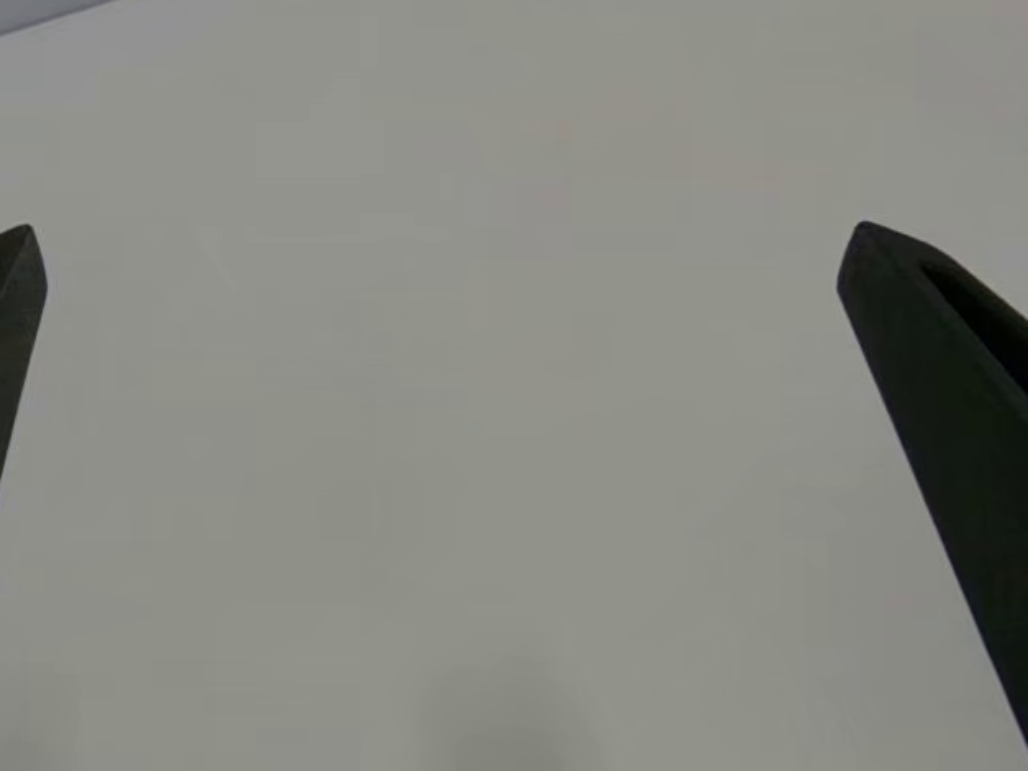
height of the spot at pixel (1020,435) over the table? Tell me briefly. It's 5.5 in up.
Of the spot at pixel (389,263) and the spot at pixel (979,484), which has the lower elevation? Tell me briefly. It's the spot at pixel (389,263).
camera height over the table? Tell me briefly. The camera is at 8.5 in.
